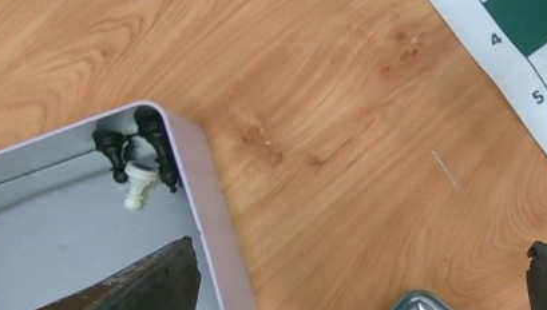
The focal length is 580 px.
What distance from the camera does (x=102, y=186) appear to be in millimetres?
322

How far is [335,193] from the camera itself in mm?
293

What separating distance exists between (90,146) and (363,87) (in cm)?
14.4

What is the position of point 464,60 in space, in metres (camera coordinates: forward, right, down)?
(0.287, 0.098, -0.048)

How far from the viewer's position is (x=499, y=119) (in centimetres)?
27.9

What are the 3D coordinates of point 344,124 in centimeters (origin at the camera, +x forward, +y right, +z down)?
(29.7, 3.7, -1.5)

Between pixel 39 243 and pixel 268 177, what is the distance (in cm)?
12.8

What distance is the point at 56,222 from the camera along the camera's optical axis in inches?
12.83

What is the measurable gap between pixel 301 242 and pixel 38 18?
0.628ft

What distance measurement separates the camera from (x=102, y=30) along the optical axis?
1.098 ft

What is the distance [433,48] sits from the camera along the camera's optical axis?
0.291 meters

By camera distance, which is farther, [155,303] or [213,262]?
[213,262]

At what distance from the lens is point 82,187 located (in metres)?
0.325

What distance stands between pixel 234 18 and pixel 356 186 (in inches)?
4.37

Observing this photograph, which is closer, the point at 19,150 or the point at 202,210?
the point at 202,210

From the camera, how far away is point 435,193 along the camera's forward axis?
0.923 feet

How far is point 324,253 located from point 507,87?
125mm

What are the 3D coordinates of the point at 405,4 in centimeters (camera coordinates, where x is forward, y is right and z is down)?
(29.8, 6.9, -7.8)

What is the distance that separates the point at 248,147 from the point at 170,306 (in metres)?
0.179

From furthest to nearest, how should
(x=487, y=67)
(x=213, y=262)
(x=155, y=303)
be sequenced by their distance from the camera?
(x=487, y=67) → (x=213, y=262) → (x=155, y=303)

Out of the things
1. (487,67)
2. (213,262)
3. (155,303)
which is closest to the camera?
(155,303)

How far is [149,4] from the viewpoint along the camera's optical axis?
331 mm

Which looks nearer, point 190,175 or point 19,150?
point 190,175
